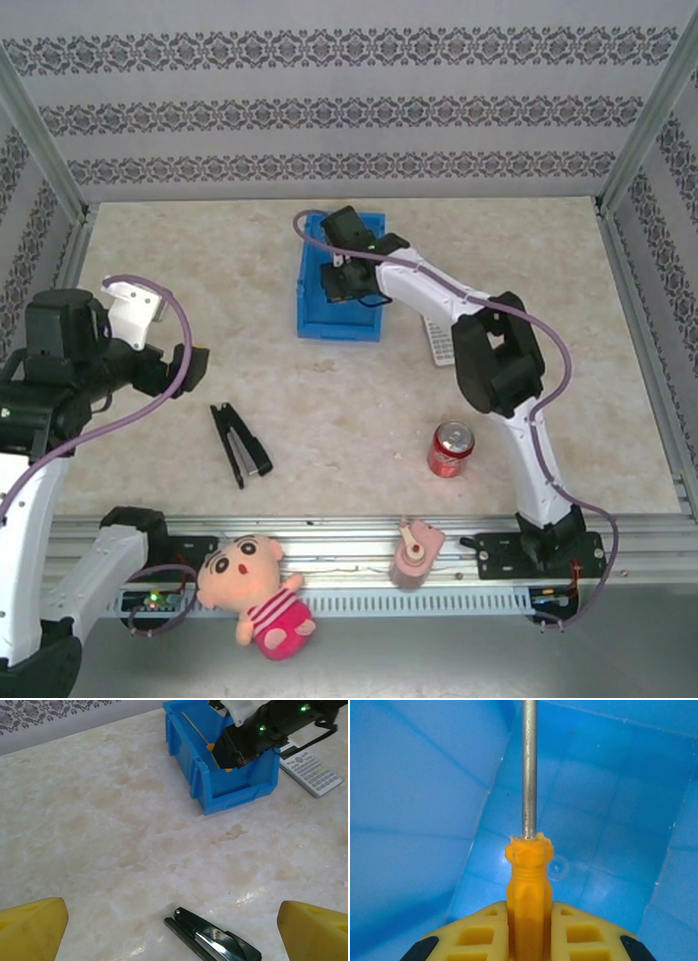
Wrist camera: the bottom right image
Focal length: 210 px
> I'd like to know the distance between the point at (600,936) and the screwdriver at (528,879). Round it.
3 cm.
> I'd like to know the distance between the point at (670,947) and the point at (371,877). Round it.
14 cm.
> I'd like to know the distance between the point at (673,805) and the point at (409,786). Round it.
15 cm.
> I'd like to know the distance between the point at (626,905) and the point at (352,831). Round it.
15 cm.
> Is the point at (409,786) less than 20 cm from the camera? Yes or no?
Yes.
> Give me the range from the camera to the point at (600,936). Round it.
6 cm.
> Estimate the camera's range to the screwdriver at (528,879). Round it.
7 cm.
